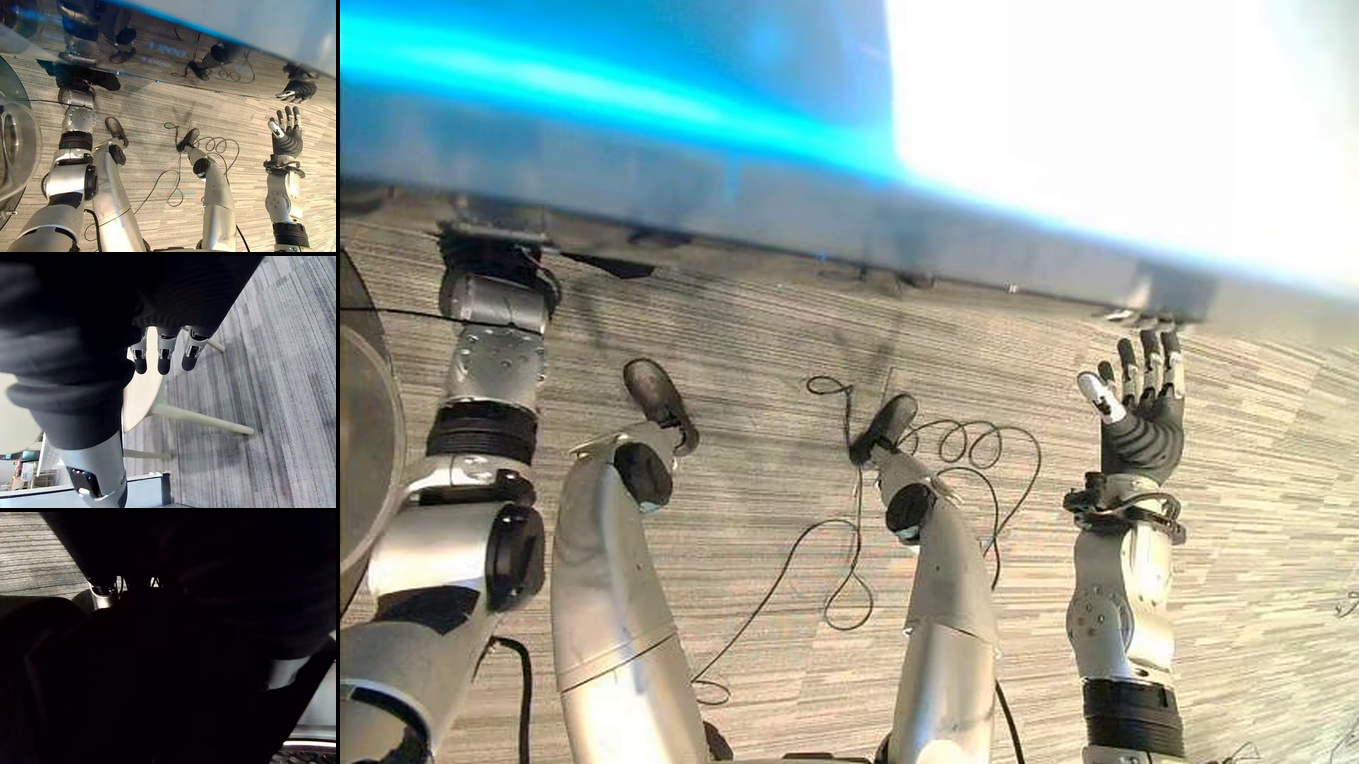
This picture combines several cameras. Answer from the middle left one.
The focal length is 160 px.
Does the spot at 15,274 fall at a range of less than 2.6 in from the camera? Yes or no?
yes

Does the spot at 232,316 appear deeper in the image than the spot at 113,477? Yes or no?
yes

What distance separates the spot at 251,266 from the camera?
~2.1 in

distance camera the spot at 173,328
~3.2 in

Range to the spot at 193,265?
~1.8 in

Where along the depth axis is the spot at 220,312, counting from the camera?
~2.9 in

